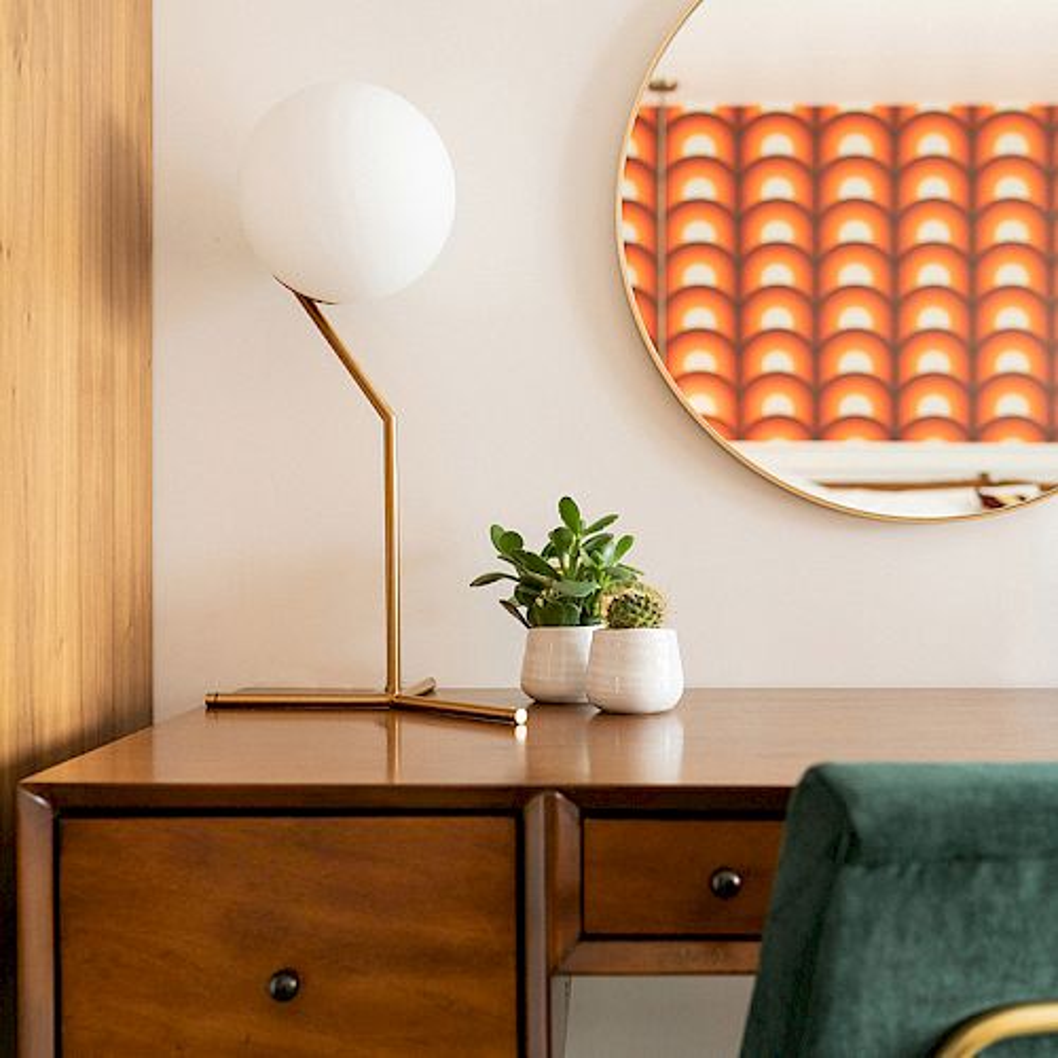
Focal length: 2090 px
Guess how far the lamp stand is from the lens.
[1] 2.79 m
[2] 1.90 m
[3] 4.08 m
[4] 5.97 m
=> 2
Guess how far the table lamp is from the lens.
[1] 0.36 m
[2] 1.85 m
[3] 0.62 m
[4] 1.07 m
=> 2
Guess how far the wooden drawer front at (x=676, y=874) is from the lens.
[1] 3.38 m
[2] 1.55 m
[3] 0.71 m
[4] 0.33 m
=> 2
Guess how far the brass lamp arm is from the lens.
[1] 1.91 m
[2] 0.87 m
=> 1
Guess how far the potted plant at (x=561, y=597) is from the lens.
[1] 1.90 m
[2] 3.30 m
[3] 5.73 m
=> 1
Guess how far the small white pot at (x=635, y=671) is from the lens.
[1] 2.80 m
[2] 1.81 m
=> 2
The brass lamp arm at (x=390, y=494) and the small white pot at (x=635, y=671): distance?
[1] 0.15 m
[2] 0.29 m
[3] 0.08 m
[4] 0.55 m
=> 2
